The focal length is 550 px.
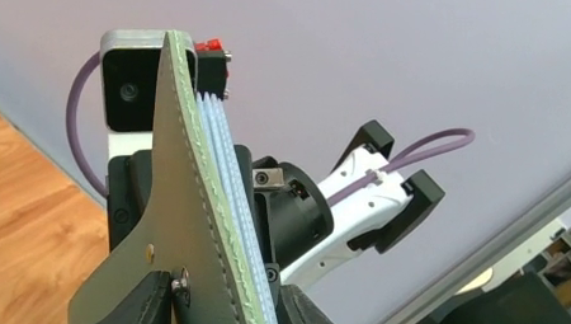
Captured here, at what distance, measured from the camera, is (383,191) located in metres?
0.46

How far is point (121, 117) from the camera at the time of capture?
25.3 centimetres

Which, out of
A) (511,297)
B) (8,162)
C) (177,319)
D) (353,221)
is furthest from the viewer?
(511,297)

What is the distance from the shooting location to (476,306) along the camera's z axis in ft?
9.01

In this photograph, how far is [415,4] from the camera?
2.644 feet

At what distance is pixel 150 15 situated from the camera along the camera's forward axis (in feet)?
2.86

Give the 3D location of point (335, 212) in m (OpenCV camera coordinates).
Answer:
(0.039, 0.041, 0.440)

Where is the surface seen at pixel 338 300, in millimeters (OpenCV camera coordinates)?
(90, 241, 948)

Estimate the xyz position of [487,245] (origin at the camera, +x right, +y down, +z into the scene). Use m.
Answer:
(0.310, 0.131, 0.869)

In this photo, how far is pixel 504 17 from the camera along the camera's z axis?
2.604ft

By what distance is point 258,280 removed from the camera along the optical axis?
117 millimetres

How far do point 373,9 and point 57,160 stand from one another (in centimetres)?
59.3

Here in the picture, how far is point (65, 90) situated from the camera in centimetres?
92.8

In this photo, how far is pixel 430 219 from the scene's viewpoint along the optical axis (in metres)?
0.89

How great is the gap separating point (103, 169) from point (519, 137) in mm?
674

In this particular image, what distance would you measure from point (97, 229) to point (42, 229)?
9.9 centimetres

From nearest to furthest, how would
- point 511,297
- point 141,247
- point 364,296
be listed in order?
point 141,247, point 364,296, point 511,297

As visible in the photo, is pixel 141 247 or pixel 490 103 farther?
pixel 490 103

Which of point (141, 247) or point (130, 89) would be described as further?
point (130, 89)

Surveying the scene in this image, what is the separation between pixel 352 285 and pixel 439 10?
1.469ft

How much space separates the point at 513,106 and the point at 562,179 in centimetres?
13.3

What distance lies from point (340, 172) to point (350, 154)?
0.073 ft

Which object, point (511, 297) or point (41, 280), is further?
point (511, 297)
